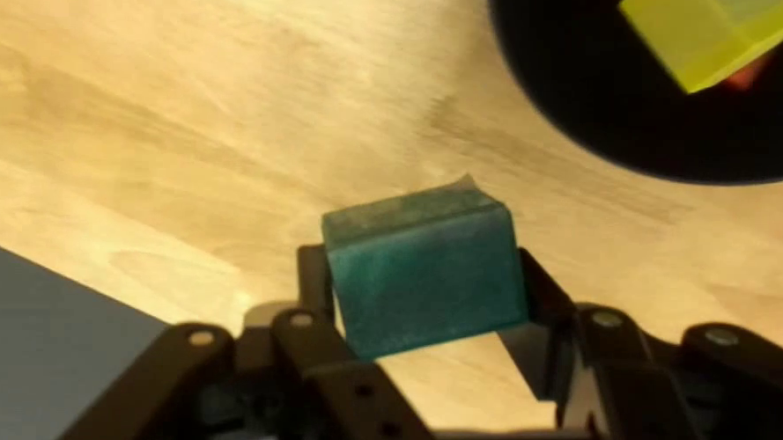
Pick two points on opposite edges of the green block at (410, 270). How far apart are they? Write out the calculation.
True size ≈ 4.2 cm
Endpoints: (331, 288), (517, 246)
Apparent size = √((517 − 331)² + (288 − 246)²) = 191 px
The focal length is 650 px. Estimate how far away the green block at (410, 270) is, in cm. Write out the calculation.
Distance from the camera = focal length × true size / apparent size = 650 × 4.2 / 191 = 14.3 cm
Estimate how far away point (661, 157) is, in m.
0.241
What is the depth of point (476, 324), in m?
0.145
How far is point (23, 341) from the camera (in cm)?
48.9
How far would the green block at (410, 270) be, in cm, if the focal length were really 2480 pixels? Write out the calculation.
Distance from the camera = focal length × true size / apparent size = 2480 × 4.2 / 191 = 54.5 cm
